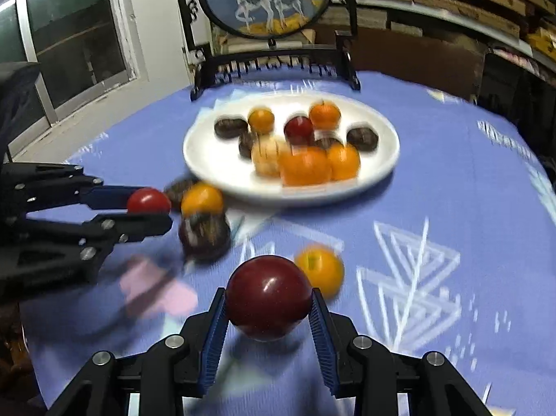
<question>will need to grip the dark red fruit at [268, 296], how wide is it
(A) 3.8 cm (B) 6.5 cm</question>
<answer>A</answer>
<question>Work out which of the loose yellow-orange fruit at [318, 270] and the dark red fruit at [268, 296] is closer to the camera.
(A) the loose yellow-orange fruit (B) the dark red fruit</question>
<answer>B</answer>
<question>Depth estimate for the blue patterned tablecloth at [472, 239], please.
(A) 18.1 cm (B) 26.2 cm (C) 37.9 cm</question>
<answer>A</answer>
